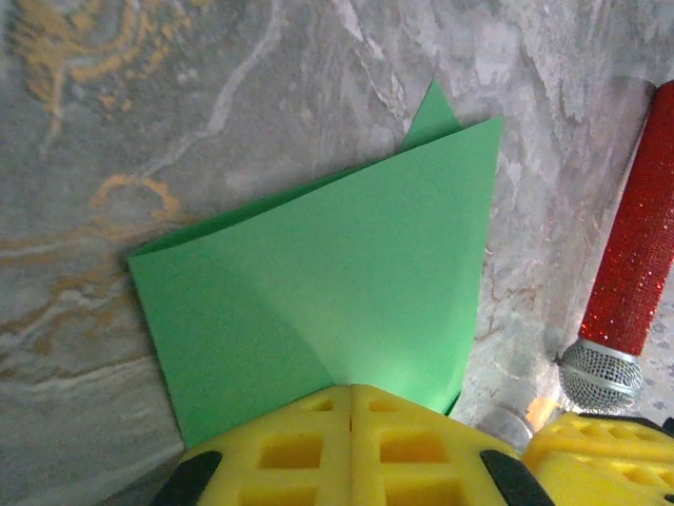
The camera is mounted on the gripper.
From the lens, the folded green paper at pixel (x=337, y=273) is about 3.1 inches away.
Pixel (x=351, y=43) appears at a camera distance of 2.6 inches.
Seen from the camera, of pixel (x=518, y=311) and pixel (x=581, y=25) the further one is pixel (x=518, y=311).
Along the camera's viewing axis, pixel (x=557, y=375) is 12.5 inches out.
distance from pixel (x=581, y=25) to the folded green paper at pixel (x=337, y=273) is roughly 5.3 inches
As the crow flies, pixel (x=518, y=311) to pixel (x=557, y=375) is 6.9 inches.
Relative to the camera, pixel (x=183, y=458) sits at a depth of 2.5 inches.
